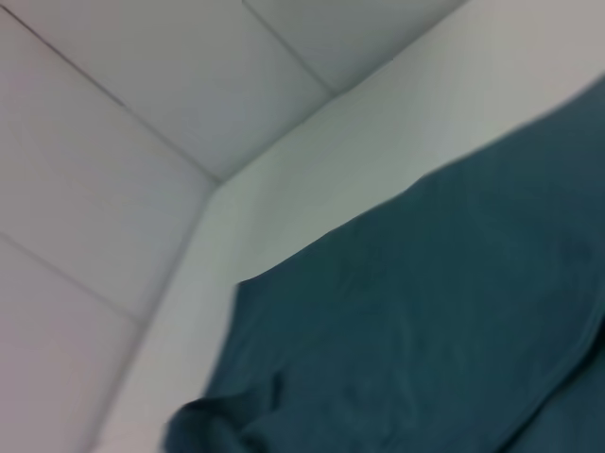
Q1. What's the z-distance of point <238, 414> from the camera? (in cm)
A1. Around 59.8 centimeters.

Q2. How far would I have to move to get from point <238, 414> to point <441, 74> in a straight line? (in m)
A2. Around 0.498 meters.

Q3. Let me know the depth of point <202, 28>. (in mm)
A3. Around 1019 millimeters.

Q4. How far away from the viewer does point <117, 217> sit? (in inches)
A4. Around 42.7 inches.

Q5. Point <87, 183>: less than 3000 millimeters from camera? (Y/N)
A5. Y.

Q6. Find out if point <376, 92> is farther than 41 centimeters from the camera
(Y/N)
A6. Y.

